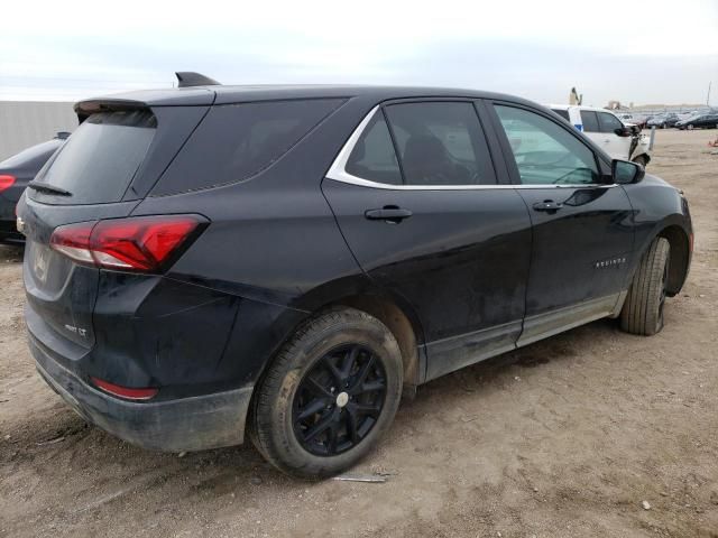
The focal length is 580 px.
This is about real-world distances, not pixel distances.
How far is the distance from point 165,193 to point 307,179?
57 centimetres

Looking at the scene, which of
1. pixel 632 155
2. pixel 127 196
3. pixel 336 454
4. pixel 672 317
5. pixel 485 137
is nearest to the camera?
pixel 127 196

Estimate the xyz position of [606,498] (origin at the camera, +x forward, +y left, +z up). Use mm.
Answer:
(2504, -1062, -985)

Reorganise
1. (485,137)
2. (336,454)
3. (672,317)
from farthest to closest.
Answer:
(672,317)
(485,137)
(336,454)

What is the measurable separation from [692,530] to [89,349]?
2.44 metres

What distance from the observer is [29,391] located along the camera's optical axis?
348 centimetres

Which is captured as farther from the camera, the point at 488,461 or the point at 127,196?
the point at 488,461

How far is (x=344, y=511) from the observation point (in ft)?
8.00

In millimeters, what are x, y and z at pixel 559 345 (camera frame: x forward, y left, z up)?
(4172, -1433, -550)

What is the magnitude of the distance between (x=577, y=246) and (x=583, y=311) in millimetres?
506

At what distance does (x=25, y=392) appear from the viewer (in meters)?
3.47

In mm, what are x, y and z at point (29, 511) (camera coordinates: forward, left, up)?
(2465, 1392, -1027)

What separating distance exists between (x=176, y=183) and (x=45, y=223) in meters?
0.59

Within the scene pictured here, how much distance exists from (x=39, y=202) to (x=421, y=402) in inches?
86.7

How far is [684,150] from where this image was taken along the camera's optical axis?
24.7m

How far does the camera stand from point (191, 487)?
2.62 meters

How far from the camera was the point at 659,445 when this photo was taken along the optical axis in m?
2.91

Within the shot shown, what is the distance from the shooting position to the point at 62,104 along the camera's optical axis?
54.4 feet

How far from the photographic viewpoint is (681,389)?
3508mm

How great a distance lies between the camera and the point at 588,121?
1275cm

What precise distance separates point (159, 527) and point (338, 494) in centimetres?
74

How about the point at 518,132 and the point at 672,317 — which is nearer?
the point at 518,132

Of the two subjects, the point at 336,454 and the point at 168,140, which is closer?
the point at 168,140
